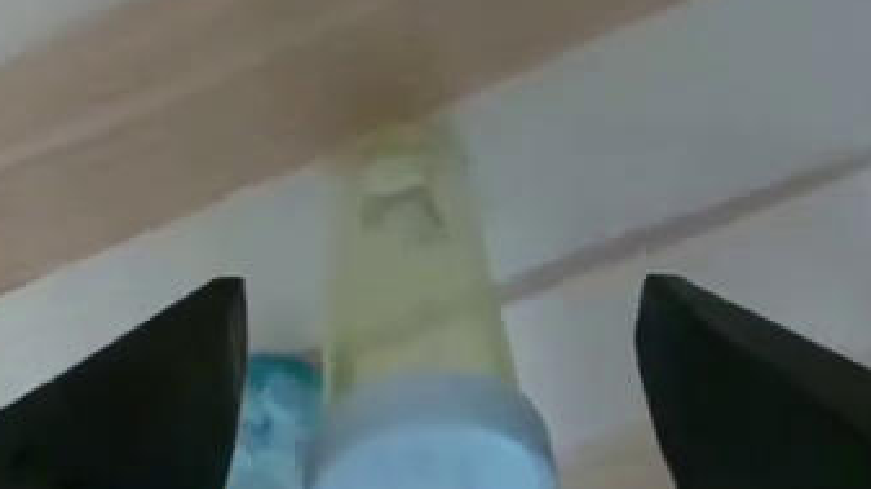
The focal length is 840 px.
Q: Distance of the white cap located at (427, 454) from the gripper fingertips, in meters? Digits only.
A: 0.029
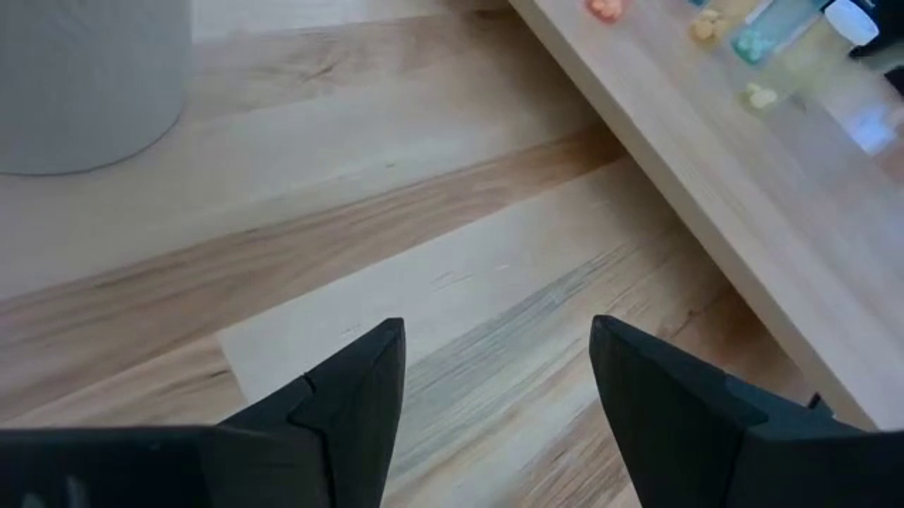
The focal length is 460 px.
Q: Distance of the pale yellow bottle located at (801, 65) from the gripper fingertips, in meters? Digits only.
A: 0.269
